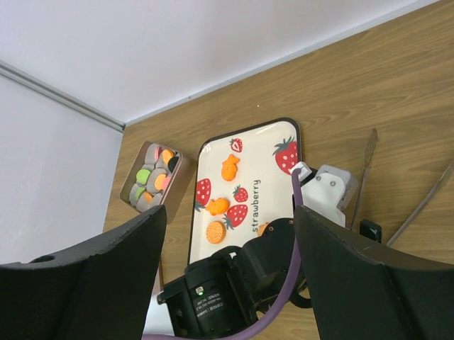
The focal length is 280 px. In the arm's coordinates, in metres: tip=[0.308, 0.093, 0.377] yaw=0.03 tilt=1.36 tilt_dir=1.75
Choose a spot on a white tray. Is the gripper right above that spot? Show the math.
White tray: pixel (267, 184)
Going straight down, the gripper lands at: (369, 262)
Offset right in the picture ≈ -0.160 m
Offset up in the picture ≈ 0.163 m
Picture right, in the arm's axes = (cos(yaw), sin(yaw)) = (cos(0.03), sin(0.03)) = (1.000, 0.030)
Picture up, in the arm's axes = (-sin(yaw), cos(yaw)) = (-0.030, 1.000)
Move = offset right × picture right + offset up × picture up = -0.160 × (1.000, 0.030) + 0.163 × (-0.030, 1.000) = (-0.165, 0.158) m
Target = tip + move = (0.308, 0.093) + (-0.165, 0.158) = (0.143, 0.251) m
Distance to move = √((-0.165)² + 0.158²) = 0.228 m
Lined up (within 0.02 m)? 0.228 ≥ 0.02, so no
